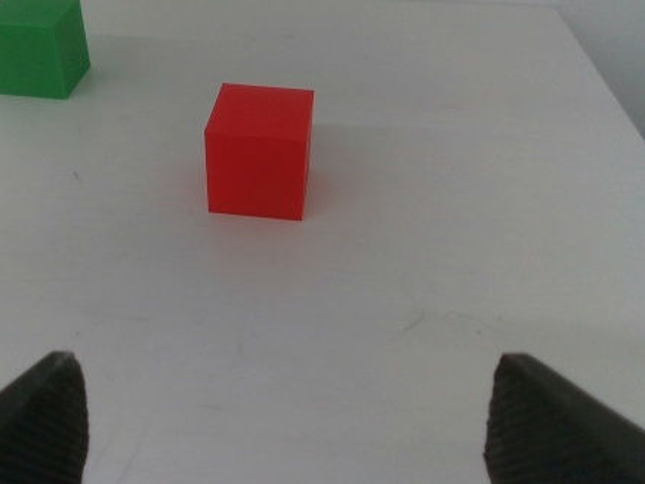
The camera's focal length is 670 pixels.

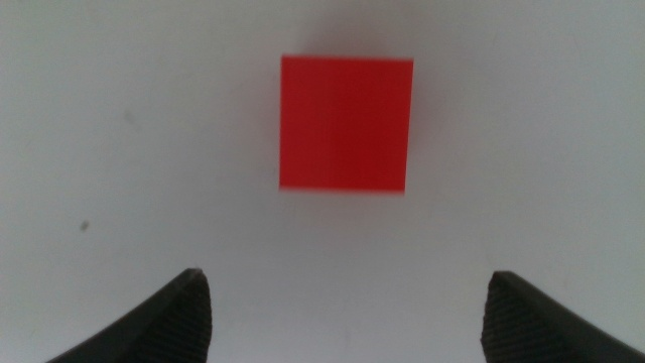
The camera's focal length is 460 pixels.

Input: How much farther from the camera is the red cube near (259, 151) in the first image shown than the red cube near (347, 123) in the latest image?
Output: 15.7 centimeters
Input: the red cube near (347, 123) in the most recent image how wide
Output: 4.8 centimeters
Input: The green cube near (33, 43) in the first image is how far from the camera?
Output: 42.5 centimeters
